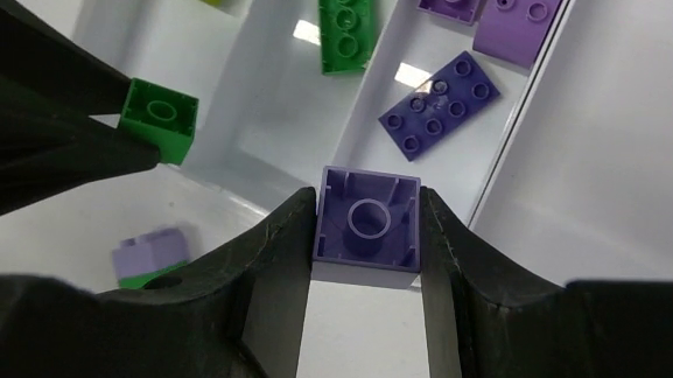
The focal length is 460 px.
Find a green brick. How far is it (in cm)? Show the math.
Pixel: (159, 114)
Opposite edges: (151, 142), (169, 89)
Size in the image = sqrt((169 - 151)^2 + (142 - 89)^2) = 56 px
Physical size ≈ 2.6 cm
Distance from the camera = focal length * physical size / size in the image = 460 * 2.6 / 56 = 21.4 cm
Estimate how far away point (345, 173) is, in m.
0.144
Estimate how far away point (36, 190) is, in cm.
18.1
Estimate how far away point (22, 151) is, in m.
0.167
